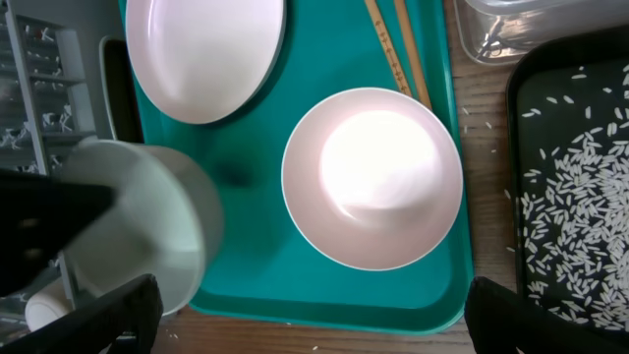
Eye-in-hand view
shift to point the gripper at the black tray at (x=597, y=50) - 163 mm to the right, then 61 mm up.
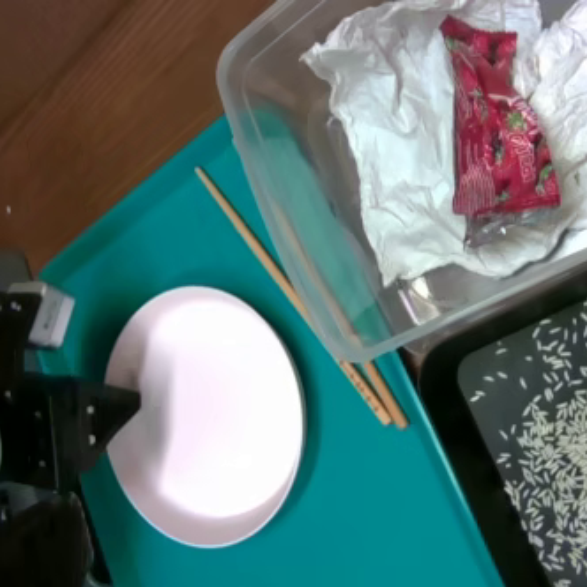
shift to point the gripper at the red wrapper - 71 mm to the right, then 23 mm up.
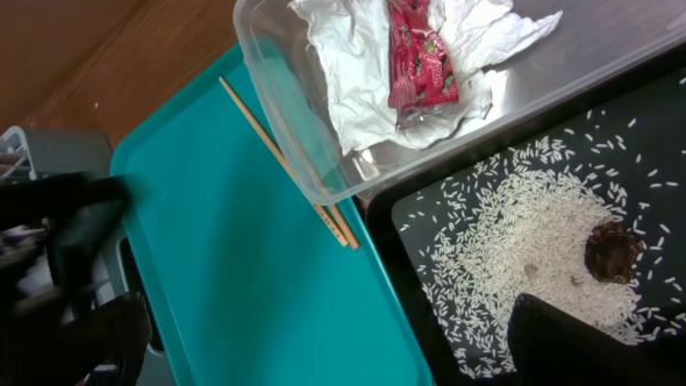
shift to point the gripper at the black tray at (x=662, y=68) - 234 mm to the right, then 31 mm up.
